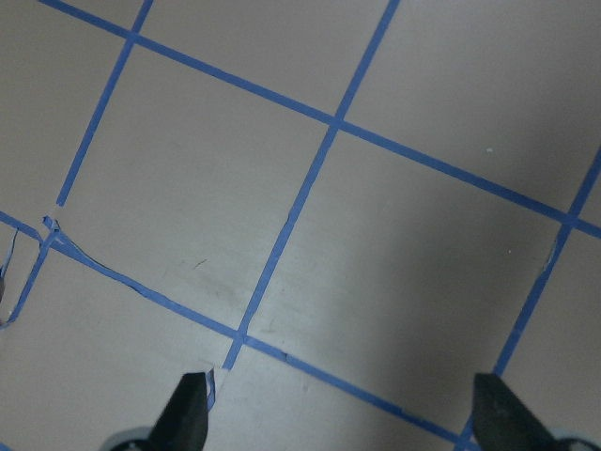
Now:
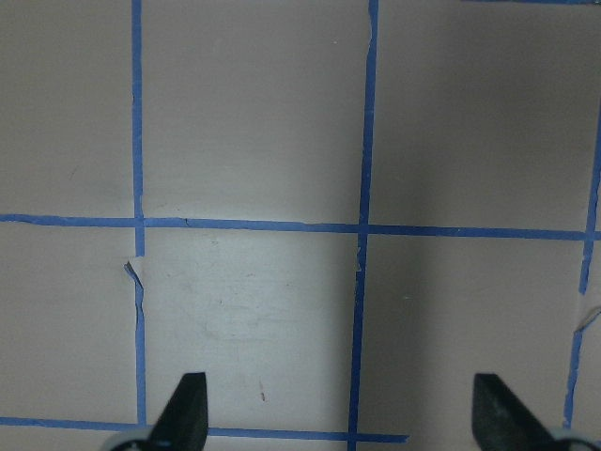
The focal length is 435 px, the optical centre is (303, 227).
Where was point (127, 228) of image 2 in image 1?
[225, 337]
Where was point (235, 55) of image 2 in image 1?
[402, 221]
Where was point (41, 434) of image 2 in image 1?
out of view
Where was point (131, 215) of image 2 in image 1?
[235, 327]
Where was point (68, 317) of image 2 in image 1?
[131, 395]
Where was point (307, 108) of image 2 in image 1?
[453, 300]
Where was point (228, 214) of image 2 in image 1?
[329, 368]
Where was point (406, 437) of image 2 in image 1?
out of view
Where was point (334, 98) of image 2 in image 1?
[485, 302]
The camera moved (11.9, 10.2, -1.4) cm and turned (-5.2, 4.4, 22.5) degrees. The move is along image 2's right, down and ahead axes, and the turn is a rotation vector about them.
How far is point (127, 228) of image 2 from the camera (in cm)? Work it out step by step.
In image 1: (225, 337)
Lens distortion: small
Without the rotation = (225, 337) rotated by (5.2, -4.4, -22.5) degrees = (233, 325)
Shift in x = 233 − 127 = 106 px
Pixels from centre = 233 − 303 = -70 px
Depth = (focal length × move right − pixels from centre × move ahead) / shift = (435 × 11.9 − (-70) × (-1.4)) / 106 = (5176.5 − 98) / 106 = 5078.5 / 106 = 47.9 cm
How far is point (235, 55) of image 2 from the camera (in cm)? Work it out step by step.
In image 1: (402, 221)
Lens distortion: small
Without the rotation = (402, 221) rotated by (5.2, -4.4, -22.5) degrees = (352, 152)
Shift in x = 352 − 235 = 117 px
Pixels from centre = 352 − 303 = 49 px
Depth = (focal length × move right − pixels from centre × move ahead) / shift = (435 × 11.9 − 49 × (-1.4)) / 117 = (5176.5 − (-68.6)) / 117 = 5245.1 / 117 = 44.8 cm
